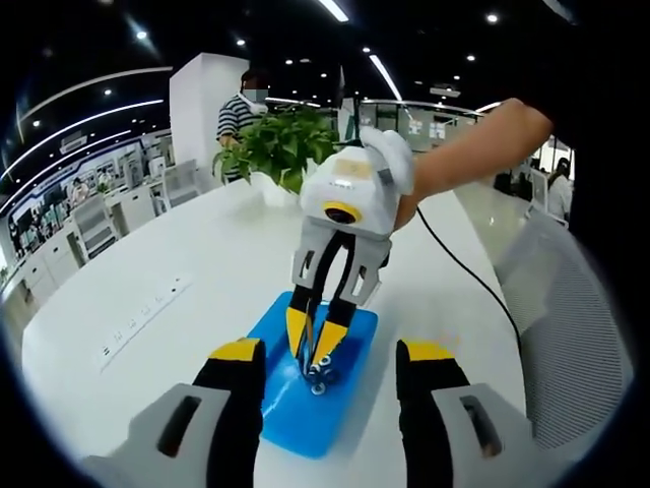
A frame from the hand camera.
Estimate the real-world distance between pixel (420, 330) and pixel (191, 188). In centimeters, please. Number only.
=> 264.6
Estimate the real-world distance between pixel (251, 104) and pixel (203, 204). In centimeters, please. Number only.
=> 94.5
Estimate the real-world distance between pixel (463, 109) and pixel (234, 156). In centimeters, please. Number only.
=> 638.8
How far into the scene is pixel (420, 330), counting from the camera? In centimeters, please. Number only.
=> 25.8
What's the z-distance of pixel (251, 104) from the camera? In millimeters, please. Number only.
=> 1227
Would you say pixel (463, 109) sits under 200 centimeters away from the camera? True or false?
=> false
